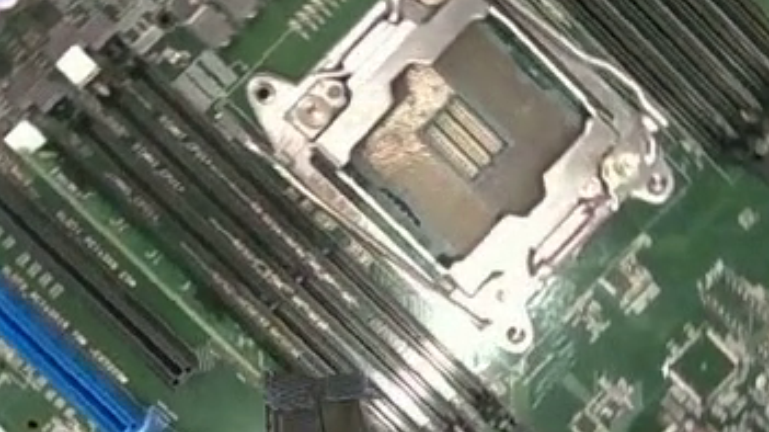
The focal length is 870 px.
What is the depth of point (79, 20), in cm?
22.7
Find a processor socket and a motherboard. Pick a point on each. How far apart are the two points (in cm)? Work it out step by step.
Processor socket: pixel (458, 130), depth ~ 22.9 cm
Motherboard: pixel (303, 42), depth ~ 23.0 cm
Gap in the image plane ~ 4.7 cm
Depth gap = 23.0 - 22.9 = 0.1 cm
Total distance = sqrt(gap in the image plane**2 + depth gap**2) = sqrt(4.7**2 + 0.1**2) = 4.7 cm
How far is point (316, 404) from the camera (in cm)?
13.8
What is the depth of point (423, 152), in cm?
22.9
